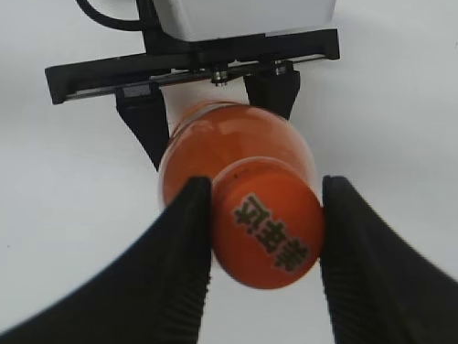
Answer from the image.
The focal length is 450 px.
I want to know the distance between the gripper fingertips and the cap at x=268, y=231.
17 mm.
